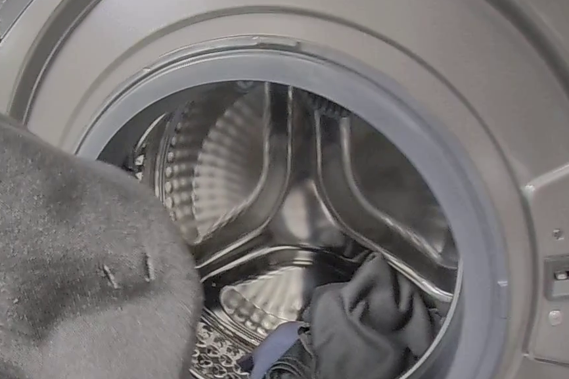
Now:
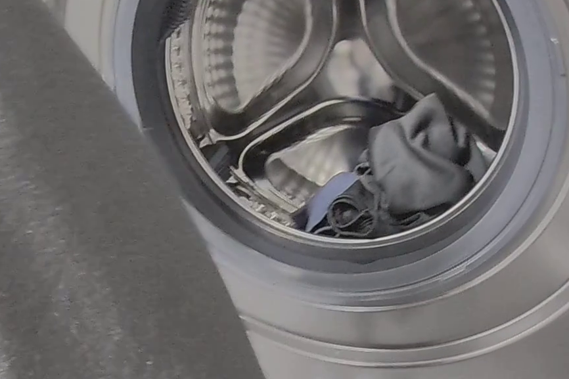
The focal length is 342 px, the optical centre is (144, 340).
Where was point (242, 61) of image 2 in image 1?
[203, 193]
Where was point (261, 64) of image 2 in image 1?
[221, 197]
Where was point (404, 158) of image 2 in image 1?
[343, 327]
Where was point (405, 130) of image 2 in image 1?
[344, 301]
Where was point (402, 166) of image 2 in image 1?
[340, 335]
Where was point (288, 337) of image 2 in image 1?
out of view
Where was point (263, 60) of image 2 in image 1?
[223, 194]
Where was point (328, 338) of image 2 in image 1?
out of view
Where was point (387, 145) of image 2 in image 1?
[328, 312]
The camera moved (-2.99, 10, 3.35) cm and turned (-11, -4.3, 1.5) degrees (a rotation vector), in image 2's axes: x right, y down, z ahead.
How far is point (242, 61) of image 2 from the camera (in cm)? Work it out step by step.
Match in image 1: (203, 193)
Lens distortion: too large to triangulate
Depth ≈ 41.0 cm
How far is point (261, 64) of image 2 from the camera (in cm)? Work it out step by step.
Match in image 1: (221, 197)
Lens distortion: too large to triangulate
Depth ≈ 39.5 cm
